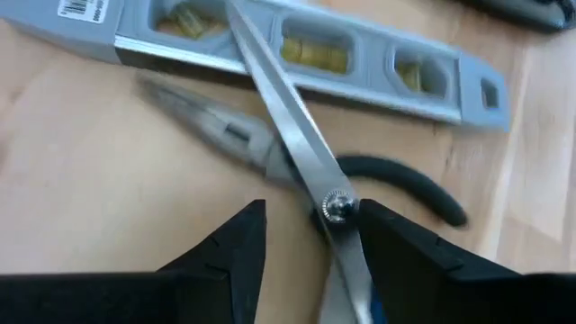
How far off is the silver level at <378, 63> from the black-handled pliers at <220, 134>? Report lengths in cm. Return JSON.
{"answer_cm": 8.0}

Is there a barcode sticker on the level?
Yes, there is.

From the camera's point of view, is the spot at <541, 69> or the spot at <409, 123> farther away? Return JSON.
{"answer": "spot at <541, 69>"}

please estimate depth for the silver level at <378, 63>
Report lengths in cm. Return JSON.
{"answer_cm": 13.6}

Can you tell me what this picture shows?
A robot gripper is over a wooden surface with a long metal blade that has a pivot screw, lying across a pair of pliers and a spirit level.

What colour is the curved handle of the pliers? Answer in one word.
Black

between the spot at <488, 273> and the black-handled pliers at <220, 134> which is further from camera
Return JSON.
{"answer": "black-handled pliers at <220, 134>"}

